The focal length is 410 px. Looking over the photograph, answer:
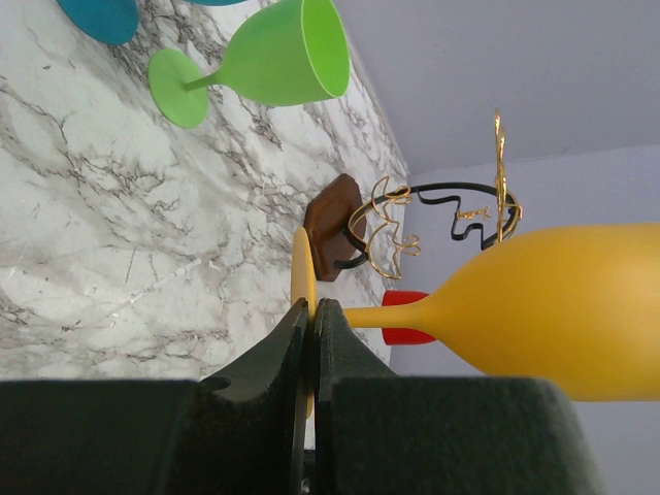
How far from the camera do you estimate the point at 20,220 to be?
26.8 centimetres

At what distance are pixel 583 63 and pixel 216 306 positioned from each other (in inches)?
32.08

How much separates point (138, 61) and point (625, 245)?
0.39 meters

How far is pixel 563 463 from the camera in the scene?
3.0 centimetres

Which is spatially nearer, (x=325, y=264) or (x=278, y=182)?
(x=278, y=182)

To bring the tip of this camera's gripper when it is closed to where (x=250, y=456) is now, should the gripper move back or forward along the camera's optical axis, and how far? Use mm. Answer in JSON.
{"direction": "back", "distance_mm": 97}

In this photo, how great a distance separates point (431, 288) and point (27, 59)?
88.7cm

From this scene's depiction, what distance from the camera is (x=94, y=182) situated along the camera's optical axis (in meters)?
0.32

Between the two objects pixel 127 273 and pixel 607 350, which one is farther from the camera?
pixel 127 273

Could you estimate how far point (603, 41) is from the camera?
72.7 cm

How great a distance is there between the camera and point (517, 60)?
0.79m

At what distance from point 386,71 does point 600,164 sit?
0.57 m

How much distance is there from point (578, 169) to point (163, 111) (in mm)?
972

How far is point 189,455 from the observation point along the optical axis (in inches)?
1.25

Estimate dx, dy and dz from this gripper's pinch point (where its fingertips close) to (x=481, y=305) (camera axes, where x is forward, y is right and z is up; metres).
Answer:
(0.010, 0.065, -0.002)

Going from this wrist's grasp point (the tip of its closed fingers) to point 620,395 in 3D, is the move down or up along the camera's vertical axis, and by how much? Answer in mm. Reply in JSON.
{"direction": "down", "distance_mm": 38}

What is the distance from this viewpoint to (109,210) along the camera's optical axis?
0.33m

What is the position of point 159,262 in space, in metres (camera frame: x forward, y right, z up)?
(0.369, -0.160, -0.009)

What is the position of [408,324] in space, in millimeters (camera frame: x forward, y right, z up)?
(170, 32, -30)

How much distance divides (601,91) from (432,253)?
0.50 metres

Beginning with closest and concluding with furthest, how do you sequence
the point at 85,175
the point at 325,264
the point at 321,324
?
the point at 321,324
the point at 85,175
the point at 325,264

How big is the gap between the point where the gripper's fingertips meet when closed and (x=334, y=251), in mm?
512

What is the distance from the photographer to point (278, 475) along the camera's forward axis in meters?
0.07

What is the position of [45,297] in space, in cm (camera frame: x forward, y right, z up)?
(28.1, -20.3, -3.1)

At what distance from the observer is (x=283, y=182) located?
55.9 centimetres

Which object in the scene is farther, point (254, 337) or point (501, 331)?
point (254, 337)

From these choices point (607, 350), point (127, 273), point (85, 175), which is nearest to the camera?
point (607, 350)
